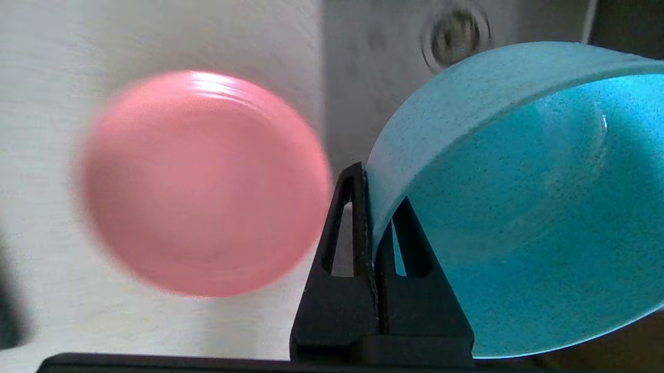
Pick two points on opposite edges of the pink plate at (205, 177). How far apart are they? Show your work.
Real size ≈ 18.8 cm
Edge pixels: (184, 293), (225, 75)
Apparent size = √((225 − 184)² + (293 − 75)²) = 222 px
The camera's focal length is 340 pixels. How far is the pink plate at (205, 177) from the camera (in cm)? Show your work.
Depth = focal length × real size / apparent size = 340 × 18.8 / 222 = 28.8 cm
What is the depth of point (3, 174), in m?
0.257
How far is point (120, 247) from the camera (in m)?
0.283
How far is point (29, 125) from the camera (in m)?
0.251
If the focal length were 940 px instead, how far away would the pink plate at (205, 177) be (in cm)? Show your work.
Depth = focal length × real size / apparent size = 940 × 18.8 / 222 = 79.6 cm
